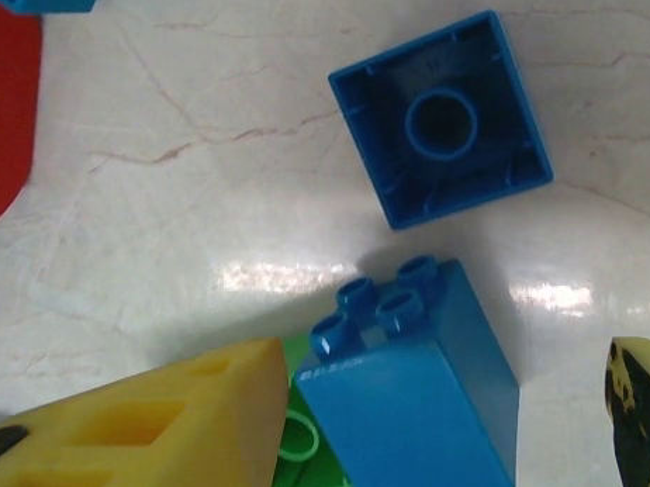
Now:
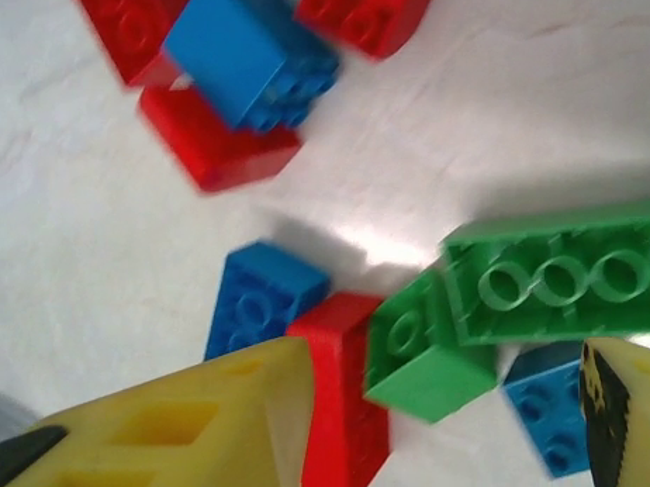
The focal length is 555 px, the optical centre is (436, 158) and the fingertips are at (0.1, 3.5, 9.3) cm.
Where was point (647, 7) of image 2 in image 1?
[263, 115]
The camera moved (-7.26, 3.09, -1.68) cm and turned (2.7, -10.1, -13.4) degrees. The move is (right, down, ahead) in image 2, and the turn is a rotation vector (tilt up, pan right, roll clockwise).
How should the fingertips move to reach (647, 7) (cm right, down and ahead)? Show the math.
In image 1: (263, 115)
Lens distortion: small
With the camera's turn undone = (263, 115) rotated by (-2.7, 10.1, 13.4) degrees = (376, 116)
Parallax in x = 376 - 647 = -271 px
Pixels from centre = 376 - 436 = -60 px
Depth = (focal length × move right - pixels from centre × move ahead) / parallax = (555 × (-7.26) - (-60) × (-1.68)) / (-271) = (-4029.3 - 100.8) / (-271) = -4130.1 / (-271) = 15.2 cm
Right of the camera = (x - centre x) × depth / focal length = (647 - 436) × 15.2 / 555 = 5.8 cm
Down from the camera = (y - centre y) × depth / focal length = (7 - 158) × 15.2 / 555 = -4.1 cm
From the fingertips = (right, down, depth) - fingertips = (5.8, -4.1, 15.2) - (0.1, 3.5, 9.3) = (5.7, -7.6, 5.9) cm
Between the fingers? no
